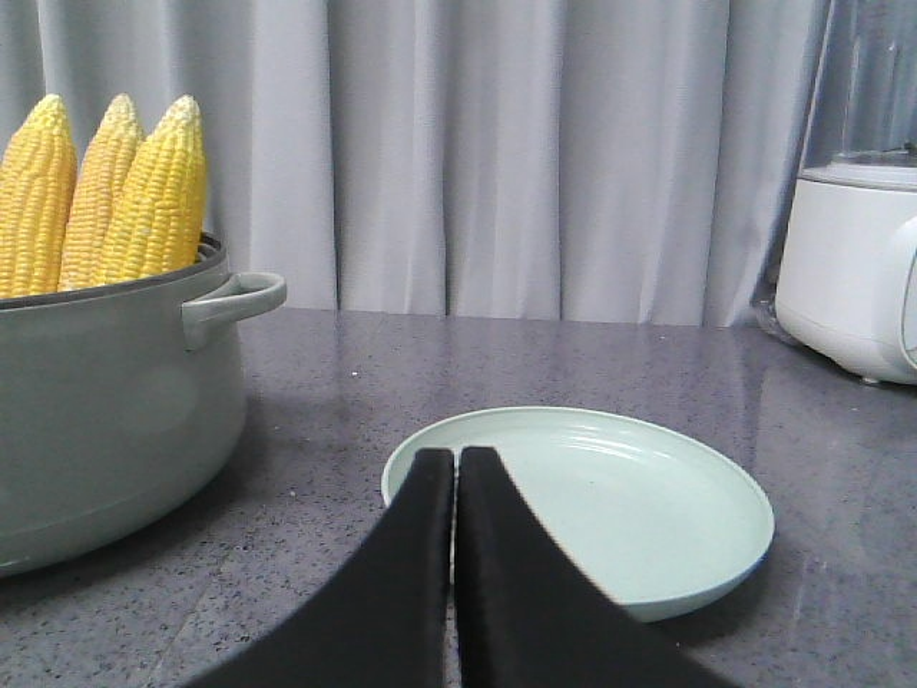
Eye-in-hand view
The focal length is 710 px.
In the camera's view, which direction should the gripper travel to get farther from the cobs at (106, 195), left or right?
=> right
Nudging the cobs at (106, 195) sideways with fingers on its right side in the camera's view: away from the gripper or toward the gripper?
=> away from the gripper
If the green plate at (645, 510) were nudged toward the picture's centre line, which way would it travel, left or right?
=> left
